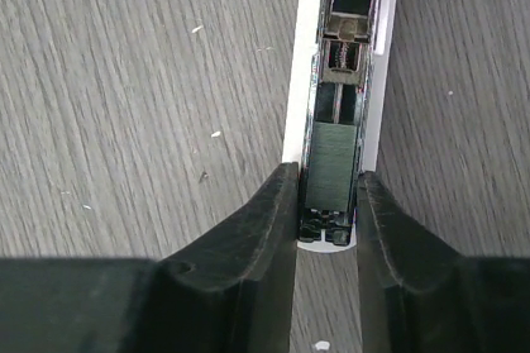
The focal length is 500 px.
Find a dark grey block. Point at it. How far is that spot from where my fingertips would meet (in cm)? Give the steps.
Where the fingertips would meet: at (326, 178), depth ≈ 14.9 cm
Dark grey block: at (332, 163), depth ≈ 13.4 cm
Ahead = object depth - fingertip depth = 13.4 - 14.9 = -1.5 cm
Right of the fingertips ≈ 0.2 cm
Down from the fingertips ≈ -0.6 cm
Total distance = √(ahead² + right² + down²) = √((-1.5)² + 0.2² + (-0.6)²) = 1.6 cm
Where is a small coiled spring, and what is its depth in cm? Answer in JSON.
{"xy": [345, 53], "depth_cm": 12.8}
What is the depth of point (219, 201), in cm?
16.4
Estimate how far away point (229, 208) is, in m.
0.164
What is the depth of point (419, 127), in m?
0.163
